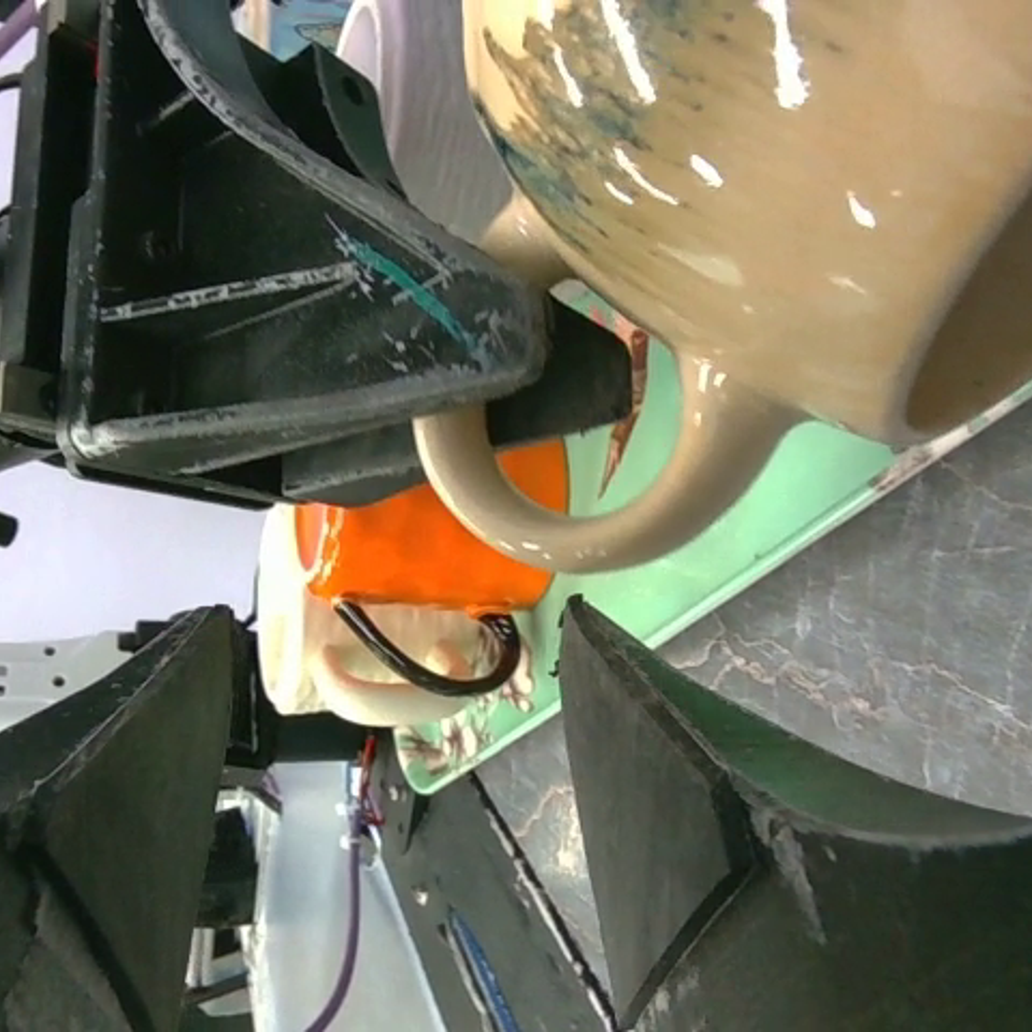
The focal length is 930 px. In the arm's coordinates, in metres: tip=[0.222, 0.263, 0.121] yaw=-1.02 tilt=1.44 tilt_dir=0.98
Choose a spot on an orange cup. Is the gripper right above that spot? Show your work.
Orange cup: at (398, 549)
Spot straight below the gripper: (944, 643)
Error right in the image ≈ -0.159 m
Error up in the image ≈ 0.046 m
Image right, in the arm's axes = (cos(yaw), sin(yaw)) = (cos(-1.02), sin(-1.02)) = (0.523, -0.852)
Image up, in the arm's axes = (-sin(yaw), cos(yaw)) = (0.852, 0.523)
Move = error right × image right + error up × image up = -0.159 × (0.523, -0.852) + 0.046 × (0.852, 0.523) = (-0.044, 0.160) m
Goal = tip + move = (0.222, 0.263) + (-0.044, 0.160) = (0.178, 0.423) m
Distance to move = √((-0.044)² + 0.160²) = 0.166 m
Lined up (within 0.02 m)? 0.166 ≥ 0.02, so no
